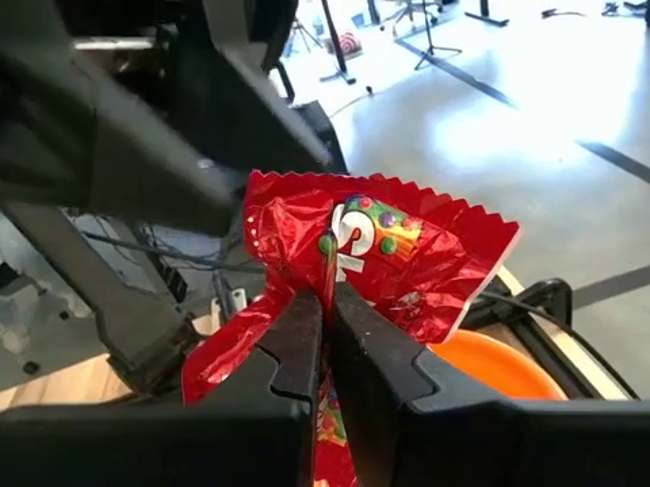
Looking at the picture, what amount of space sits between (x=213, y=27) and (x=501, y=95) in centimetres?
312.3

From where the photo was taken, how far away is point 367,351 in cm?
7.5

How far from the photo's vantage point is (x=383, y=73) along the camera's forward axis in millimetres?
3863

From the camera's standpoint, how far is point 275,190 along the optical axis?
0.370 ft

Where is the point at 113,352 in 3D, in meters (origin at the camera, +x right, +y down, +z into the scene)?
(-0.200, 0.103, 0.402)

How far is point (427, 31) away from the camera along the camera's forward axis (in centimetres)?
428.9

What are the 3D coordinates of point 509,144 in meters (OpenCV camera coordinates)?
(0.970, -0.526, 2.401)

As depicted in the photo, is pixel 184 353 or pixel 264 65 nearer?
pixel 264 65

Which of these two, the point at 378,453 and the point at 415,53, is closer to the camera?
the point at 378,453

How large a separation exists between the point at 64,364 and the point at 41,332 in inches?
16.21

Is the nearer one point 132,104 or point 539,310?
point 132,104

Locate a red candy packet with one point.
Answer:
(370, 257)

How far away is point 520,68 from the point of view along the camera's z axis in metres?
3.150

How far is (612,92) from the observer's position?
2.492 metres

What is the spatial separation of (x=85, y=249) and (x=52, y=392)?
0.337 metres

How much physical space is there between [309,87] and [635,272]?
3164mm

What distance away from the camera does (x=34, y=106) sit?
0.099 m

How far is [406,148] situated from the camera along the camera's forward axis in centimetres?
273.9
